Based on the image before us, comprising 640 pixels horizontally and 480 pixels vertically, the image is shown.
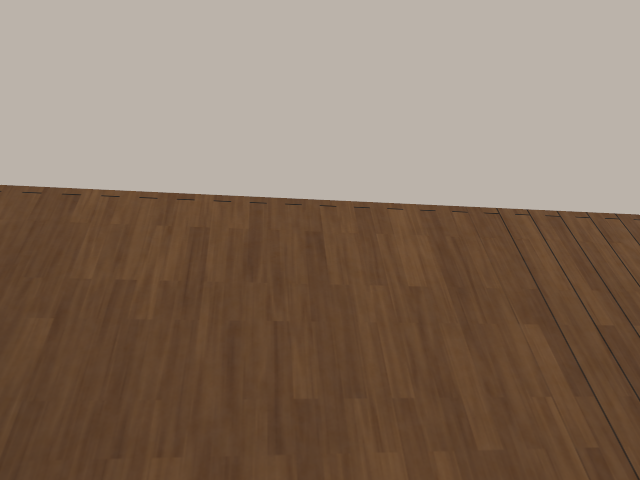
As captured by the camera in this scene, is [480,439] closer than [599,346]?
Yes

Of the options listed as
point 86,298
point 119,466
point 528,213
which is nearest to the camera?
point 119,466

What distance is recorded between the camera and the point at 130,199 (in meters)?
2.487

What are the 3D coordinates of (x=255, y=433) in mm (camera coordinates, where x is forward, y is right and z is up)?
(1691, -215, -644)

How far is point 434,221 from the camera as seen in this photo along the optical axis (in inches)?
104.24

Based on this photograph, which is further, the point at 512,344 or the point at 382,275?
the point at 382,275

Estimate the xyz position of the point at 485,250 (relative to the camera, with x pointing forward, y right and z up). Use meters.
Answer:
(2.525, 0.823, -0.052)

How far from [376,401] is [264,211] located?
1.123 m

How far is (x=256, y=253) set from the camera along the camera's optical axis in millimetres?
2316

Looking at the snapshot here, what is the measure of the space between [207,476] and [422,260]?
53.02 inches

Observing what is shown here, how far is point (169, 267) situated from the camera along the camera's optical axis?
218.9 centimetres

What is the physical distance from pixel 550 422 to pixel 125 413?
1500mm

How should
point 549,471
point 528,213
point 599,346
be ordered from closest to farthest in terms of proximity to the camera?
point 549,471 < point 599,346 < point 528,213

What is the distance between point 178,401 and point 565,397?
143.9 centimetres

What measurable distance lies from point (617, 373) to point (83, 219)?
2.401 meters

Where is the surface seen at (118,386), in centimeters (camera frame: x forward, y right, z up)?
(175.5, -69.7, -50.6)

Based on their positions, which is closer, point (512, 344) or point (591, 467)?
point (591, 467)

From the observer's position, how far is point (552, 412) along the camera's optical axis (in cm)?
188.7

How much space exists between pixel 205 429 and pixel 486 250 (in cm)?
158.2

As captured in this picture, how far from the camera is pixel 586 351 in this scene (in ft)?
6.965

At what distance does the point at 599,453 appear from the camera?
5.863 feet

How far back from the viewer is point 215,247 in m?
2.313

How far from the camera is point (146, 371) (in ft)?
5.940
